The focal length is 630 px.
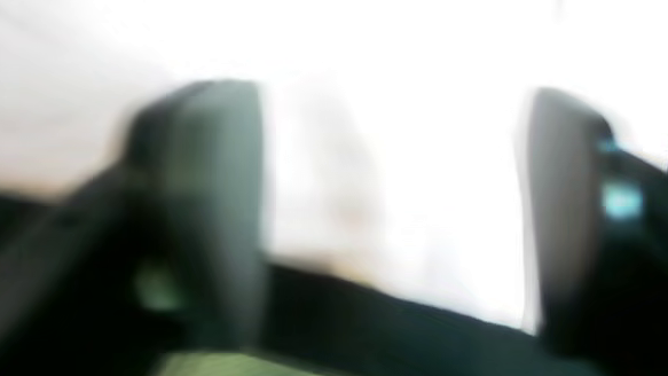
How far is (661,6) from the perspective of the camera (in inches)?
7.87

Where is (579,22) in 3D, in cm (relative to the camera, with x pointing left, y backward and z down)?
(-8.2, -20.2, -5.5)

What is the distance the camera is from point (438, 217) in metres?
0.213

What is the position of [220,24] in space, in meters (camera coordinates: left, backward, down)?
(0.036, -0.203, -0.052)

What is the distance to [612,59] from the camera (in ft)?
0.666

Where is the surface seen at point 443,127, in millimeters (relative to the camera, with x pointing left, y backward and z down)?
(-37, -208, -20)

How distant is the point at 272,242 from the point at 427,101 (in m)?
0.071

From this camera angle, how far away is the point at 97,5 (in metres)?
0.202

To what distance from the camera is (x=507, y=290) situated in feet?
0.715

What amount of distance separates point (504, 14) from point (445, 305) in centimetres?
10.1

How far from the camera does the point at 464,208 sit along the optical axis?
0.696 ft

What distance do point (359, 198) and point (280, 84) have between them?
0.151 feet

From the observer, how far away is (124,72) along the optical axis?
206mm

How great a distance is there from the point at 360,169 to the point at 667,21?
0.375 ft

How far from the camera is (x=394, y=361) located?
22.3cm

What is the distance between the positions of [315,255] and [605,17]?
12.6 centimetres

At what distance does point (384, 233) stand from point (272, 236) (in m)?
0.038

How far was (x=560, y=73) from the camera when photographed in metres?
0.204
